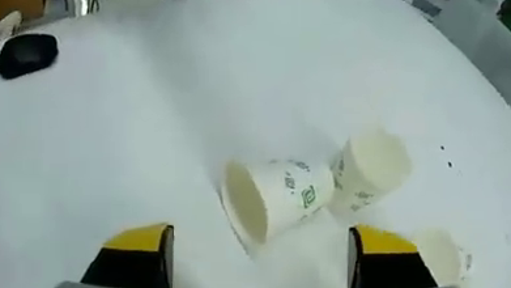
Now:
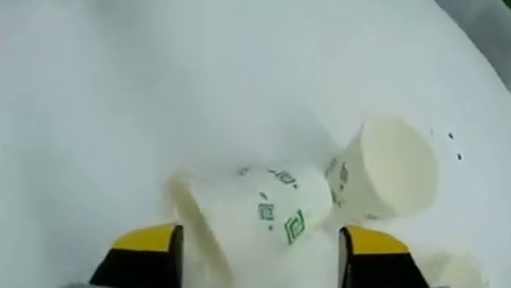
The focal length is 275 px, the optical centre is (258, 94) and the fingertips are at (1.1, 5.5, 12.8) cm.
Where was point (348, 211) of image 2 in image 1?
[346, 192]
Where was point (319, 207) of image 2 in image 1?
[325, 188]
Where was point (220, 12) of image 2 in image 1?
[250, 50]
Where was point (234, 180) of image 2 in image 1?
[267, 166]
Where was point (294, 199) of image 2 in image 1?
[308, 179]
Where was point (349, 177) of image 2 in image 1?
[345, 167]
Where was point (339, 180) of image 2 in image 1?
[338, 169]
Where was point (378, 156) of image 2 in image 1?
[363, 153]
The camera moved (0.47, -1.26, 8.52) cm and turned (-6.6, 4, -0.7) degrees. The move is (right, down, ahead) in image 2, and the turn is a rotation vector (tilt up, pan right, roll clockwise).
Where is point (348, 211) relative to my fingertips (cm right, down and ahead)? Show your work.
Same point in image 1: (346, 192)
Lens distortion: large, but it has little effect on this depth
Corrected for the turn = (346, 192) rotated by (6.6, -4, 0.7) degrees = (322, 157)
Parallax in y = 157 - 211 = -54 px
Pixels from centre = 157 - 94 = 63 px
Depth = (focal length · move down - pixels from centre · move ahead) / parallax = (275 · (-1.26) - 63 · 8.52) / (-54) = (-346.5 - 536.76) / (-54) = -883.26 / (-54) = 16.4 cm
Right of the camera ≈ 5.9 cm
Down from the camera ≈ 7.8 cm
Offset = (right, down, depth) - fingertips = (5.9, 7.8, 16.4) - (1.1, 5.5, 12.8) = (4.8, 2.3, 3.6) cm
Between the fingers? no
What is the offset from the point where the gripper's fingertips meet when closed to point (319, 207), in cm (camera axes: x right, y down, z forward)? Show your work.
Same point in image 1: (325, 188)
Lens distortion: large, but it has little effect on this depth
Corrected for the turn = (325, 188) rotated by (6.6, -4, 0.7) degrees = (302, 153)
Parallax in y = 153 - 207 = -54 px
Pixels from centre = 153 - 94 = 59 px
Depth = (focal length · move down - pixels from centre · move ahead) / parallax = (275 · (-1.26) - 59 · 8.52) / (-54) = (-346.5 - 502.68) / (-54) = -849.18 / (-54) = 15.7 cm
Right of the camera ≈ 3.7 cm
Down from the camera ≈ 7.0 cm
Offset = (right, down, depth) - fingertips = (3.7, 7.0, 15.7) - (1.1, 5.5, 12.8) = (2.6, 1.5, 2.9) cm
Between the fingers? no
